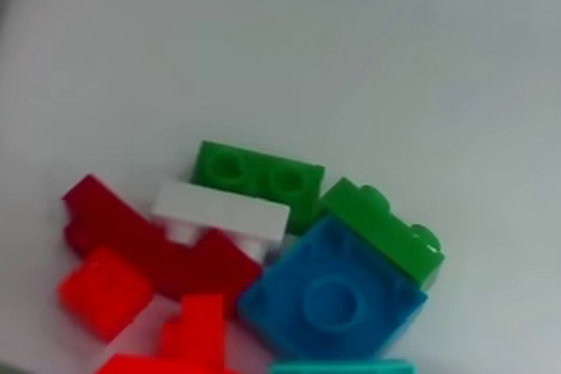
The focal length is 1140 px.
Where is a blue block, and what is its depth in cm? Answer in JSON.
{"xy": [335, 302], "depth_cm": 26.3}
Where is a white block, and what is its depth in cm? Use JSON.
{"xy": [189, 208], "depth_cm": 26.5}
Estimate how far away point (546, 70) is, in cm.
30.6
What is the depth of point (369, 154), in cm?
29.0
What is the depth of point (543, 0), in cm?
31.7
